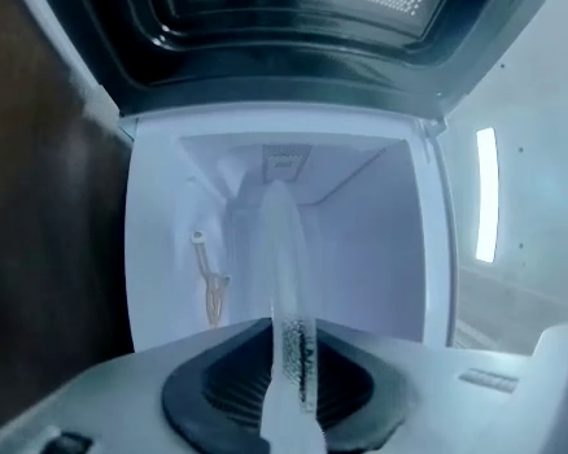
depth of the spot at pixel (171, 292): 119 millimeters
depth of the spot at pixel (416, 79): 91 millimeters
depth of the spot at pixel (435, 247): 121 millimeters
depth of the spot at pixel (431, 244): 121 millimeters
